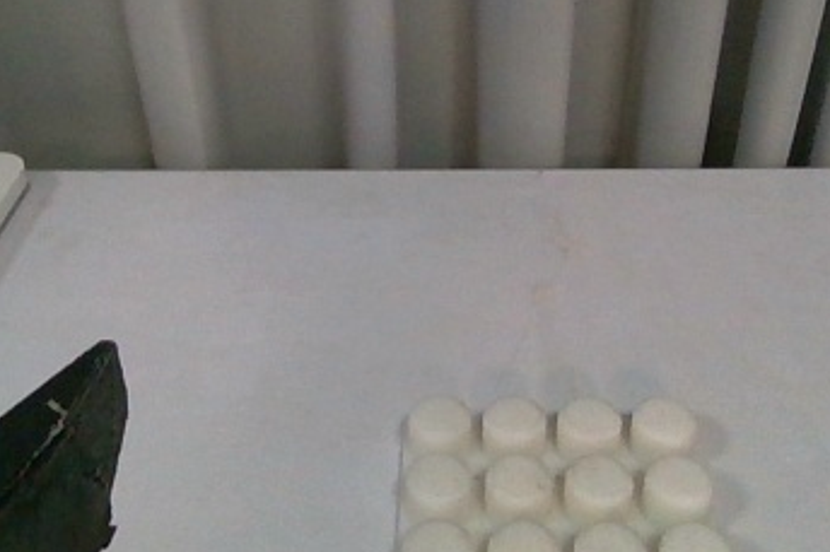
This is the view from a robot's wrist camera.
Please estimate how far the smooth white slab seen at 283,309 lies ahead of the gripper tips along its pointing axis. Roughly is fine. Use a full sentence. The axial distance from the jaws to the smooth white slab seen at 283,309 is 0.31m.
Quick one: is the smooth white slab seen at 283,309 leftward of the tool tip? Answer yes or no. yes
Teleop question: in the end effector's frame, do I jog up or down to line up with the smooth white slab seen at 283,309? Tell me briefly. The gripper should go down.
